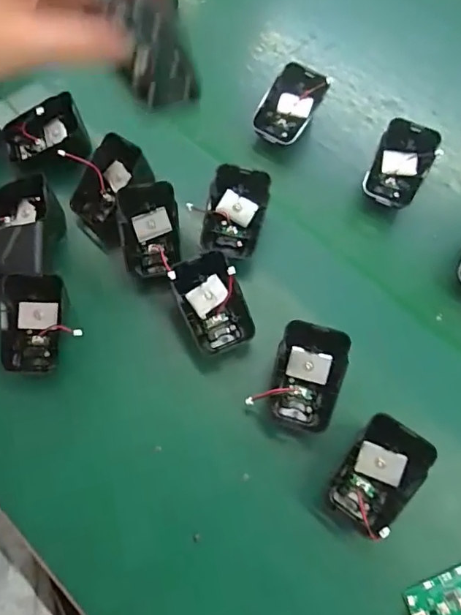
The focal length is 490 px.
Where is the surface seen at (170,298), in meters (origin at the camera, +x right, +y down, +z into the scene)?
(-0.046, -0.007, 0.369)

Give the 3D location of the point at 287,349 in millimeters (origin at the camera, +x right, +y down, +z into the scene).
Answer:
(39, 29, 335)

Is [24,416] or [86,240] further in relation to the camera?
[86,240]

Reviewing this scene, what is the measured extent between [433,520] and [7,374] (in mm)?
305

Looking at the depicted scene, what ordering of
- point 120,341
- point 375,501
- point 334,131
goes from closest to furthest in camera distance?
point 375,501
point 120,341
point 334,131

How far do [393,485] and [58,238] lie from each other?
299 millimetres

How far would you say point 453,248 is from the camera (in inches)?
15.71

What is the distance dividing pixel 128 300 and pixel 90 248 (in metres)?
0.056

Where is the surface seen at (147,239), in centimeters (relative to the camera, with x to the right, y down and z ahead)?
(-6.5, -5.3, 37.6)

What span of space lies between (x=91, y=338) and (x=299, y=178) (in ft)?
0.755

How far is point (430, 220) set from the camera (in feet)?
1.329

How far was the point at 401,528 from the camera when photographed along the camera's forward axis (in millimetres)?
327

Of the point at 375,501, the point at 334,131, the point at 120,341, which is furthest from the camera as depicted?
the point at 334,131

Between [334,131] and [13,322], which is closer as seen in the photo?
[13,322]

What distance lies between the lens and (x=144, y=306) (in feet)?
1.205

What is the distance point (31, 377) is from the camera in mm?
342

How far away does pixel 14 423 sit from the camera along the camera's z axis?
0.335 meters

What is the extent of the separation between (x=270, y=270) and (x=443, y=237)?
143 millimetres

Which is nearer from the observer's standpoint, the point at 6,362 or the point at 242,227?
the point at 6,362

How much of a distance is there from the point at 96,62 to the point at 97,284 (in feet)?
0.539

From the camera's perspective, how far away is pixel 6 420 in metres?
0.333

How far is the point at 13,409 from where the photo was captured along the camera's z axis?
1.101 ft

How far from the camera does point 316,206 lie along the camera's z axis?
16.75 inches
